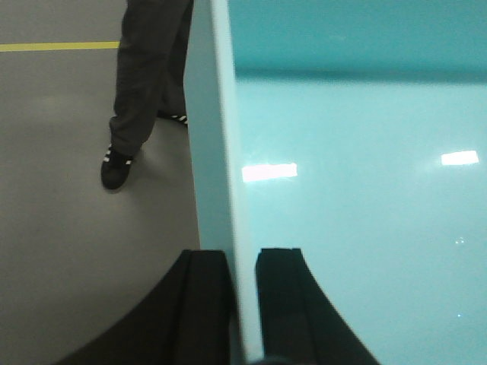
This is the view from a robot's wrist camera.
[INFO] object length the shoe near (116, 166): 0.15 m.
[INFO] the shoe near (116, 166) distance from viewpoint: 1.39 m.
